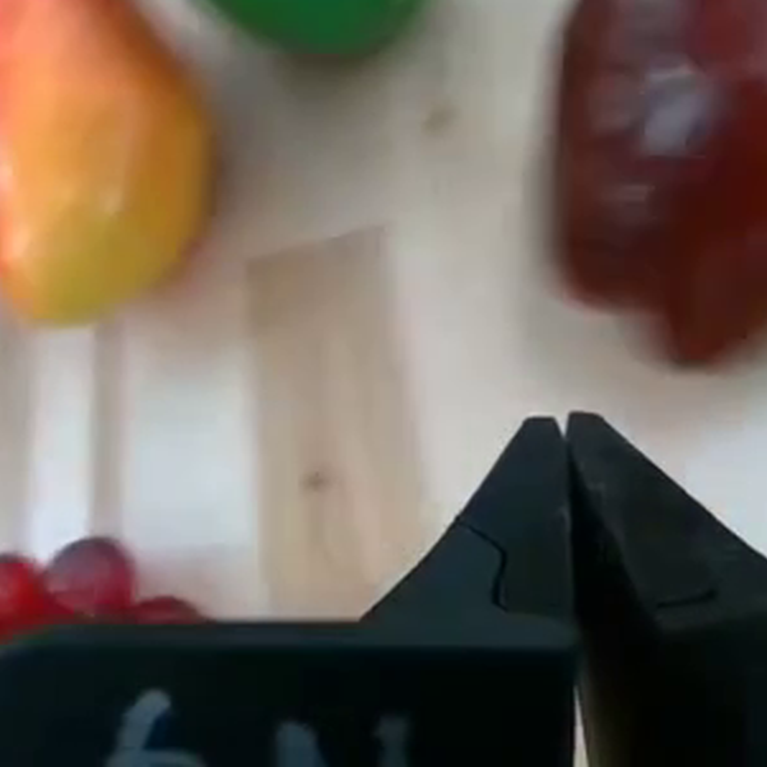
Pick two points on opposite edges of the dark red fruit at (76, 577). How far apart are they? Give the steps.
Real size ≈ 1.7 cm
Endpoints: (44, 577), (133, 577)
Size in pixels = 133 - 44 = 89 px
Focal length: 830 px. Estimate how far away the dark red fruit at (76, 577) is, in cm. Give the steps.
Depth = focal length · real size / size in pixels = 830 · 1.7 / 89 = 15.9 cm
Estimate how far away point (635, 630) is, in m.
0.067
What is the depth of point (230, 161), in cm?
21.9
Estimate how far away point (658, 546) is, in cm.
7.1
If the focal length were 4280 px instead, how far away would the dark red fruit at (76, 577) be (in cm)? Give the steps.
Depth = focal length · real size / size in pixels = 4280 · 1.7 / 89 = 81.8 cm
